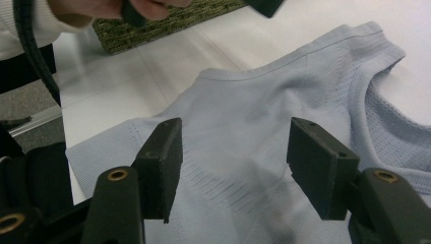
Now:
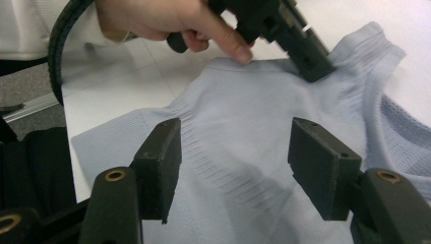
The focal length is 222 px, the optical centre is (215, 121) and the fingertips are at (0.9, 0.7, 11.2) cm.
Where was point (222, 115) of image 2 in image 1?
[211, 122]
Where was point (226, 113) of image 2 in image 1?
[215, 120]
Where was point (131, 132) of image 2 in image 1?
[125, 142]
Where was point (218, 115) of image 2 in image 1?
[207, 122]
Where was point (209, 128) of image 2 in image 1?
[199, 135]
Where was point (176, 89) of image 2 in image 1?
[169, 98]
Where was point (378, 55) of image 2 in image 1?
[370, 53]
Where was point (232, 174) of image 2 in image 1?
[217, 179]
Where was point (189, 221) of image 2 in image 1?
[177, 227]
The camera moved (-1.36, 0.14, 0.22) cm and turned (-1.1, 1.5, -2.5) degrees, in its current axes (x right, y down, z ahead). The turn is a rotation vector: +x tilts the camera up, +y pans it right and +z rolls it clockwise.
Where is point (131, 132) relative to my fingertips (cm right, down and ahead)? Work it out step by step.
In image 1: (125, 142)
Lens distortion: small
With the camera's turn undone = (125, 142) rotated by (1.1, -1.5, 2.5) degrees = (118, 134)
Shift in x = 118 − 131 = -13 px
Pixels from centre = 118 − 215 = -97 px
Depth = (focal length × move right − pixels from centre × move ahead) / shift = (222 × (-1.36) − (-97) × 0.22) / (-13) = (-301.92 − (-21.34)) / (-13) = -280.58 / (-13) = 21.6 cm
Right of the camera = (x − centre x) × depth / focal length = (131 − 215) × 21.6 / 222 = -8.2 cm
Down from the camera = (y − centre y) × depth / focal length = (132 − 121) × 21.6 / 222 = 1.1 cm
Offset = (right, down, depth) − fingertips = (-8.2, 1.1, 21.6) − (0.9, 0.7, 11.2) = (-9.1, 0.4, 10.4) cm
Between the fingers? no
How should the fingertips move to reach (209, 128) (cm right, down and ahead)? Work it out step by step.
In image 1: (199, 135)
Lens distortion: small
With the camera's turn undone = (199, 135) rotated by (1.1, -1.5, 2.5) degrees = (193, 130)
Shift in x = 193 − 209 = -16 px
Pixels from centre = 193 − 215 = -22 px
Depth = (focal length × move right − pixels from centre × move ahead) / shift = (222 × (-1.36) − (-22) × 0.22) / (-16) = (-301.92 − (-4.84)) / (-16) = -297.08 / (-16) = 18.6 cm
Right of the camera = (x − centre x) × depth / focal length = (209 − 215) × 18.6 / 222 = -0.5 cm
Down from the camera = (y − centre y) × depth / focal length = (128 − 121) × 18.6 / 222 = 0.6 cm
Offset = (right, down, depth) − fingertips = (-0.5, 0.6, 18.6) − (0.9, 0.7, 11.2) = (-1.4, -0.1, 7.4) cm
Between the fingers? no
